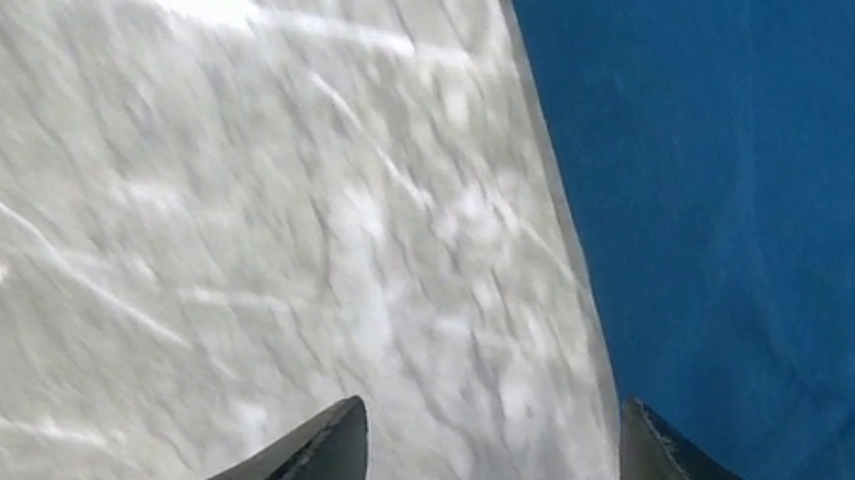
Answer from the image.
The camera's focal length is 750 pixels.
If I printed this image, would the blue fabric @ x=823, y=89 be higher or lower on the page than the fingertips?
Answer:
Higher.
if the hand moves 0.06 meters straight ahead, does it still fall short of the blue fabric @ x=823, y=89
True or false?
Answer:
True.
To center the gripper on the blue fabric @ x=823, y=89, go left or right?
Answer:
right
